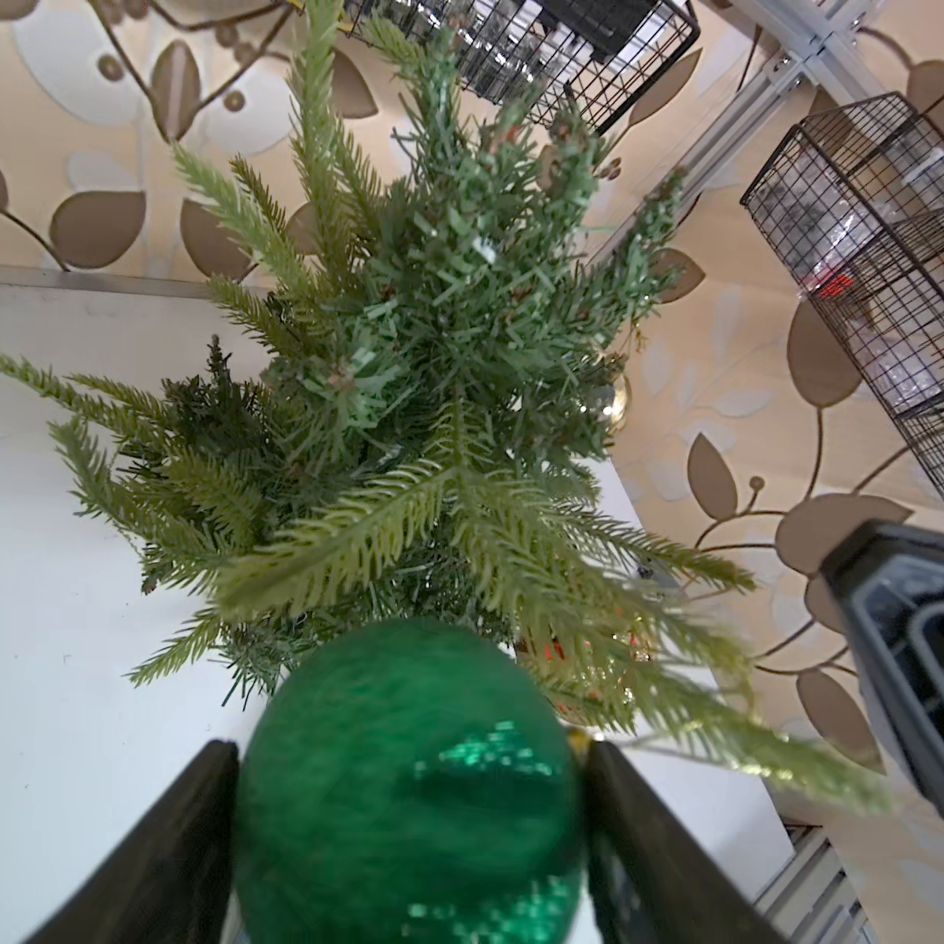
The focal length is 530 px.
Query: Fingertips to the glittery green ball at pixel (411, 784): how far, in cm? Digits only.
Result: 2.4
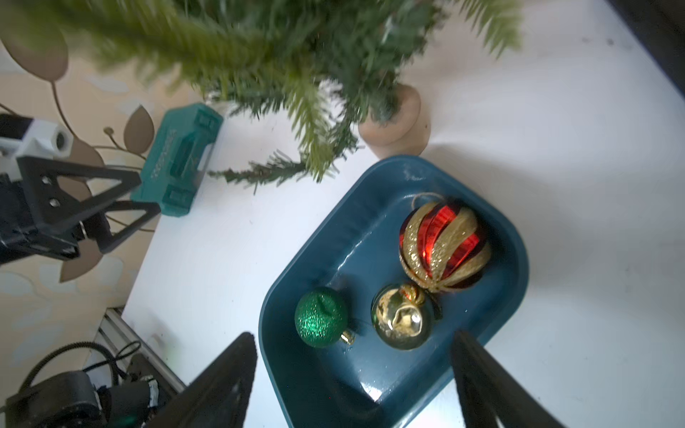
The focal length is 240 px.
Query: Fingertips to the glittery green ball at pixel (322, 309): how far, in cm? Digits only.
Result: 16.8
